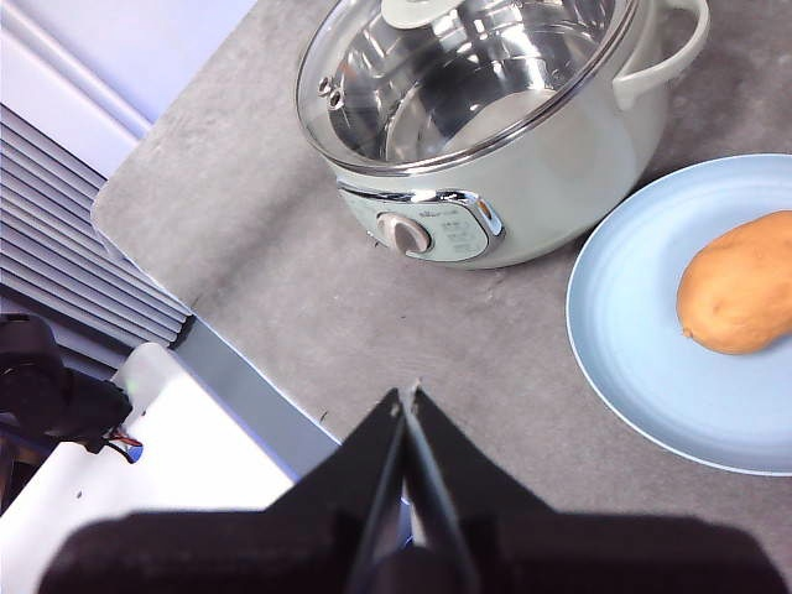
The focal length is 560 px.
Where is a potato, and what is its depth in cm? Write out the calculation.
Location: (740, 300)
Edges: (734, 228), (734, 354)
Span in the image = 354 - 228 = 126 px
Physical span ~ 6.9 cm
Depth = focal length * physical span / span in the image = 560 * 6.9 / 126 = 30.7 cm
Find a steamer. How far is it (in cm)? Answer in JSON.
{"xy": [581, 137], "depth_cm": 32.4}
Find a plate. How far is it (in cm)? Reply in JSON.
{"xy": [631, 333], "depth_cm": 35.8}
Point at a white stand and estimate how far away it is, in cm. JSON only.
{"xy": [187, 446], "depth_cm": 48.9}
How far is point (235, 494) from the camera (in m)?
0.45
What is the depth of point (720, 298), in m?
0.30
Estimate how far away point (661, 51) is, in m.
0.33
